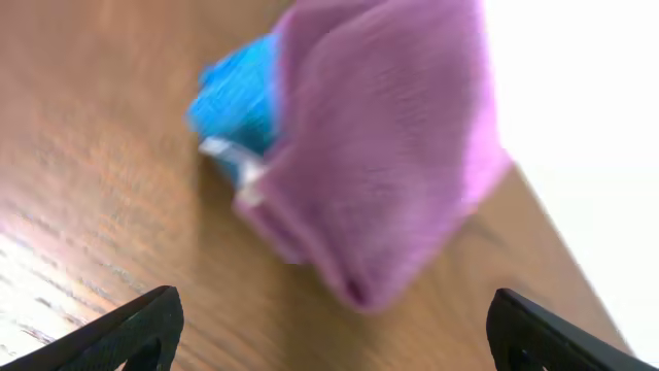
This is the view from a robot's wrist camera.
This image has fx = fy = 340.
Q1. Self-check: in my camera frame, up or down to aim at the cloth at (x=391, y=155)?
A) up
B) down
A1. A

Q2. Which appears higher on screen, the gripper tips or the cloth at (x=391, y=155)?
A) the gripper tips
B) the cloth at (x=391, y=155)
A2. B

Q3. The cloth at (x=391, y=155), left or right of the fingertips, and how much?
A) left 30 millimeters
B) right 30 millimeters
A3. B

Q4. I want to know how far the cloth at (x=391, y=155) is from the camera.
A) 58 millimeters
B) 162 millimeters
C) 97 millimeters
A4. B

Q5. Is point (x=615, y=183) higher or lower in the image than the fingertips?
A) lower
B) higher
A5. B

